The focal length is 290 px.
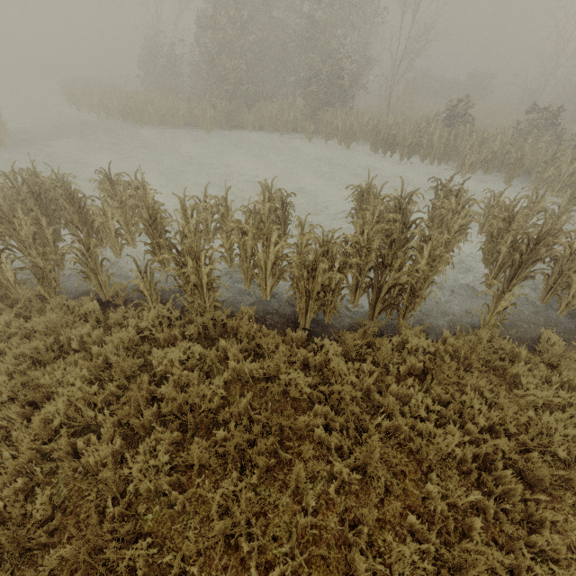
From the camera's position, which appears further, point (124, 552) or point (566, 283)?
point (566, 283)

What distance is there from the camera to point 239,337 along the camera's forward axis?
5.10 metres

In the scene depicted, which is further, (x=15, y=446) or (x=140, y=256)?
(x=140, y=256)

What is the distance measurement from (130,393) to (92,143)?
19274 mm

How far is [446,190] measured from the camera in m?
8.08

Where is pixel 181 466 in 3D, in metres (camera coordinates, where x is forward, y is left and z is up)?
(3.83, 1.42, -2.38)

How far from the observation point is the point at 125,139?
1823 centimetres

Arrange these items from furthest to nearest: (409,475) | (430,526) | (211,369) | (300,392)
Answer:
1. (211,369)
2. (300,392)
3. (409,475)
4. (430,526)

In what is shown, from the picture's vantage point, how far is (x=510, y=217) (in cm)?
684

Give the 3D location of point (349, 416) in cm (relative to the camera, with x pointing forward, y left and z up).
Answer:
(397, -85, -177)

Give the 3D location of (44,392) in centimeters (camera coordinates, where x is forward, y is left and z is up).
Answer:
(425, 359, -155)

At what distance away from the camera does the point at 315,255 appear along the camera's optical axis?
4980 millimetres

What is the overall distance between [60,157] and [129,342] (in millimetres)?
15193

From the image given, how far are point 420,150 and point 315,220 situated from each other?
9450 millimetres

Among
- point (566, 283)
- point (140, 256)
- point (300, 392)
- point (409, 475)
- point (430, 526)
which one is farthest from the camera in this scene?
point (140, 256)

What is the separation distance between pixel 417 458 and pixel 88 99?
30.2 metres

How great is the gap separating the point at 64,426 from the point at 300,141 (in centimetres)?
1944

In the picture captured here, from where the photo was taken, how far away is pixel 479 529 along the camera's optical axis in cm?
320

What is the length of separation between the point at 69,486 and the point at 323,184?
12.5 meters

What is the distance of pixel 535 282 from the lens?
7.42 m

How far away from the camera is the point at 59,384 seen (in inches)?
172

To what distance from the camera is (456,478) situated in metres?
3.79
